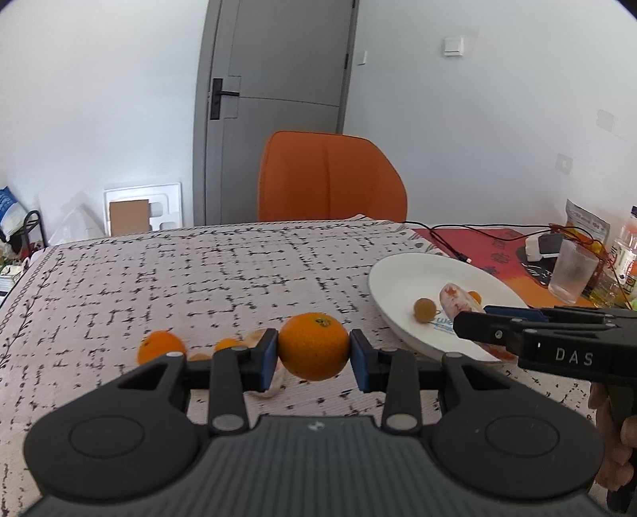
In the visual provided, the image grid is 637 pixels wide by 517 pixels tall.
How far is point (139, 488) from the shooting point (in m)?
0.035

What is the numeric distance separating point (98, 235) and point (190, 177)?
0.609m

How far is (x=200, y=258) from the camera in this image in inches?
14.87

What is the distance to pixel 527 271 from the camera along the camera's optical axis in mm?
498

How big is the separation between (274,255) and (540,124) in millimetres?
868

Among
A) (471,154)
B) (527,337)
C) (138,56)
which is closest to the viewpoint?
(527,337)

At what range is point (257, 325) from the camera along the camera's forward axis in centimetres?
27.8

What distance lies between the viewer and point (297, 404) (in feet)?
0.675

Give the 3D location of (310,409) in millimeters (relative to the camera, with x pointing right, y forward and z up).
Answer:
(-4, 203, -108)

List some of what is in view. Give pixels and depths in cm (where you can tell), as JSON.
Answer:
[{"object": "small tangerine", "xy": [226, 344]}, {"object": "glass", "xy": [571, 274]}, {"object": "orange chair", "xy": [330, 179], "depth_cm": 82.8}]

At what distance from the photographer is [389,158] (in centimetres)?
134.6

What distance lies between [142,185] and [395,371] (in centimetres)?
169.7

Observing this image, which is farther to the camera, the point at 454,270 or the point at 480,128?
the point at 480,128

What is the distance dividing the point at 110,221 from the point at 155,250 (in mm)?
1334

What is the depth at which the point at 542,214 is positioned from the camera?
68.3cm

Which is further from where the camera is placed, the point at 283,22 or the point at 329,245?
the point at 283,22

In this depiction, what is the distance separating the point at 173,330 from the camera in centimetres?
24.7

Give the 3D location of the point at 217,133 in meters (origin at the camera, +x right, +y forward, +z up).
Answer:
(-0.534, 1.432, 0.716)
